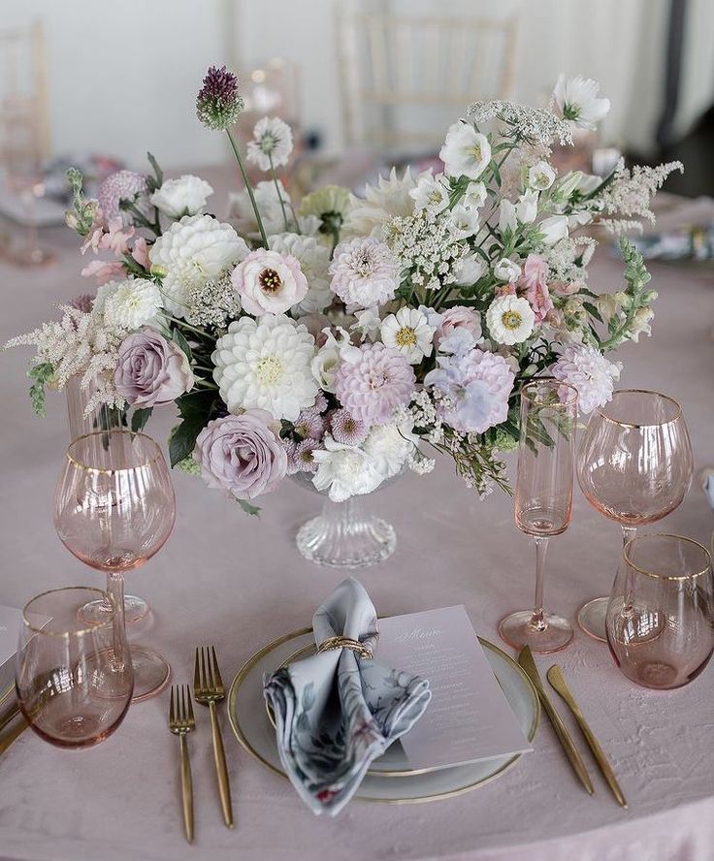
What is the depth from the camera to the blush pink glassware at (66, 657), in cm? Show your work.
Edges: (74, 586), (74, 748)
Real size parallel to the image plane ≈ 14.0 cm
Size in pixels = 748 - 586 = 162 px
Focal length ≈ 1070 px
Depth = focal length * real size / size in pixels = 1070 * 14.0 / 162 = 92.5 cm
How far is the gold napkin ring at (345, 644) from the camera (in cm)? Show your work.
Edges: (317, 646), (373, 652)
Real size parallel to the image plane ≈ 5.4 cm
Size in pixels = sqrt((373 - 317)^2 + (652 - 646)^2) = 56 px
Depth = focal length * real size / size in pixels = 1070 * 5.4 / 56 = 103.2 cm
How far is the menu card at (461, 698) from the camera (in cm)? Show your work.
Edges: (426, 610), (468, 764)
Real size parallel to the image plane ≈ 15.0 cm
Size in pixels = sqrt((468 - 426)^2 + (764 - 610)^2) = 160 px
Depth = focal length * real size / size in pixels = 1070 * 15.0 / 160 = 100.3 cm
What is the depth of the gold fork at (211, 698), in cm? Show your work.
Edges: (194, 660), (233, 825)
Real size parallel to the image plane ≈ 16.2 cm
Size in pixels = sqrt((233 - 194)^2 + (825 - 660)^2) = 170 px
Depth = focal length * real size / size in pixels = 1070 * 16.2 / 170 = 102.0 cm
